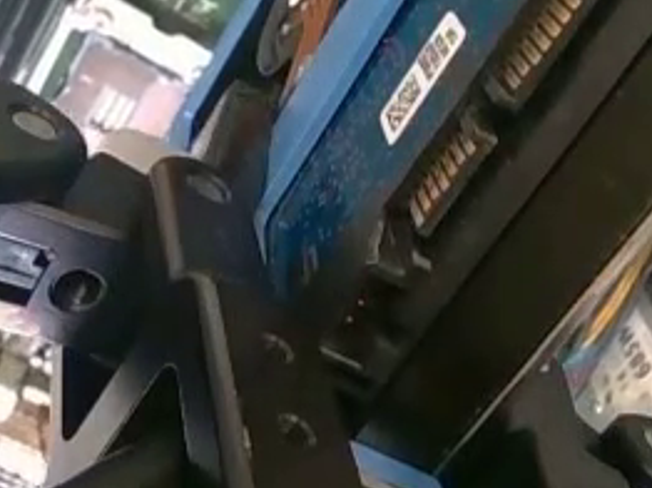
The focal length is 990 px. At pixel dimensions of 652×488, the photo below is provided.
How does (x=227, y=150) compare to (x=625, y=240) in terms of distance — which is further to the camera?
(x=227, y=150)

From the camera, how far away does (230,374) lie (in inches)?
3.38

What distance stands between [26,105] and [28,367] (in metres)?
0.414

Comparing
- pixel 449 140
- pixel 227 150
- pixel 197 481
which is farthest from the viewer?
pixel 227 150

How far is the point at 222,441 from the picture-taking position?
0.080m

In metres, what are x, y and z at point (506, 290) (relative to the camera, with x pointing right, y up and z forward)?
(0.019, -0.005, 0.103)

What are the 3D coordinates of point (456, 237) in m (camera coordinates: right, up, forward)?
(0.013, 0.001, 0.103)

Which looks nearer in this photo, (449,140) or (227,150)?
(449,140)

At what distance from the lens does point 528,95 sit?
0.316 ft

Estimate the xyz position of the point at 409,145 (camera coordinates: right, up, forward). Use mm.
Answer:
(9, 11, 106)

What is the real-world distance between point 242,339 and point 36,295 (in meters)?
0.028

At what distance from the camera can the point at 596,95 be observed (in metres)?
0.094

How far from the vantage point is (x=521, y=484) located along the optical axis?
0.103 m

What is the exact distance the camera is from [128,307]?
11.1 cm

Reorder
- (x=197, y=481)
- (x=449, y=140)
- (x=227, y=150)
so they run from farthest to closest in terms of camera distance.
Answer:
(x=227, y=150)
(x=449, y=140)
(x=197, y=481)

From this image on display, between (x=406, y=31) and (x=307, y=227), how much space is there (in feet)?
0.086

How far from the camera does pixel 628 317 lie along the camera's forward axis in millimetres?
457

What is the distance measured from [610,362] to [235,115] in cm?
33.8

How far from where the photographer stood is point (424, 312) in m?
0.106

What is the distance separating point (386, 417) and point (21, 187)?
4.7cm

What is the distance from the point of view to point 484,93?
10.0 cm

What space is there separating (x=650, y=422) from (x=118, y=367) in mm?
67
